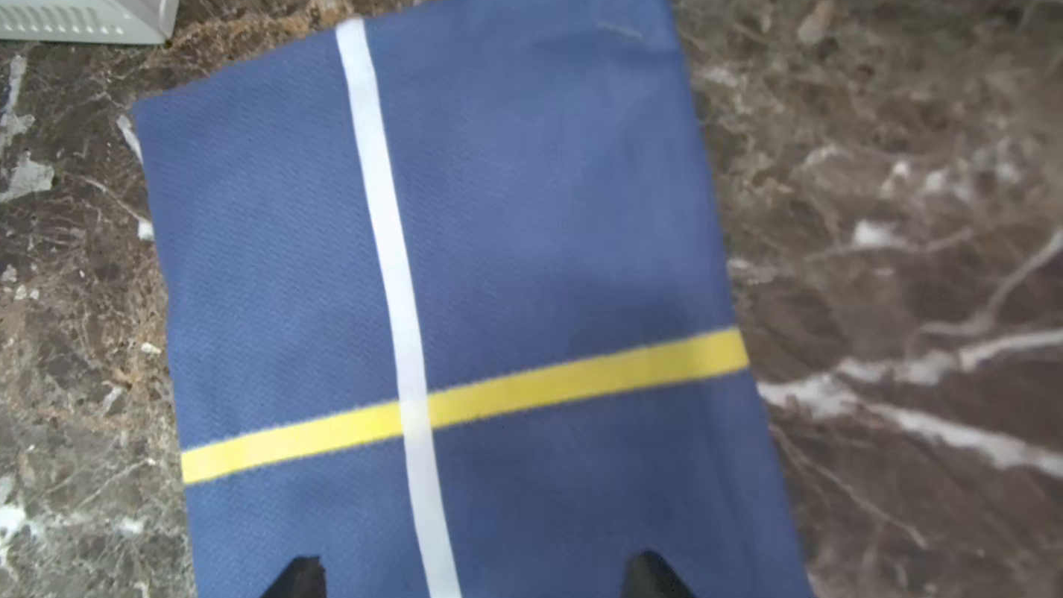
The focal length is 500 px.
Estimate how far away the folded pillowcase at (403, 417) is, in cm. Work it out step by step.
Actual size ≈ 16.4 cm
Opposite edges: (184, 471), (739, 336)
Size in pixels = √((739 − 184)² + (471 − 336)²) = 571 px
Depth = focal length × actual size ÷ size in pixels = 500 × 16.4 ÷ 571 = 14.4 cm
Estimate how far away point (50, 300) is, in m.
0.18
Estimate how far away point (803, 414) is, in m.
0.13
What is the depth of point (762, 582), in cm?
12.4
